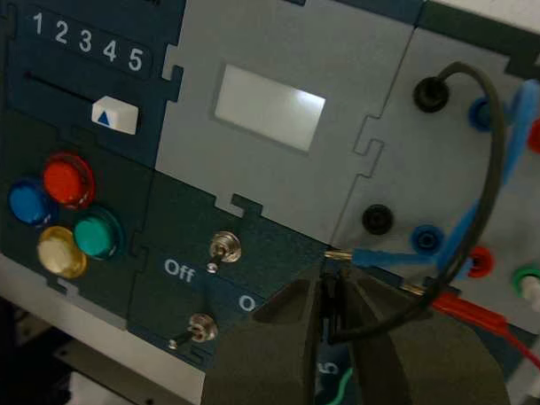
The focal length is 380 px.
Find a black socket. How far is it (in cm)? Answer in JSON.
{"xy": [379, 214], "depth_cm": 16.9}
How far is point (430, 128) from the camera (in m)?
0.15
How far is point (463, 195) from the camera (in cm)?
15.8
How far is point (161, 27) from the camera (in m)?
0.17
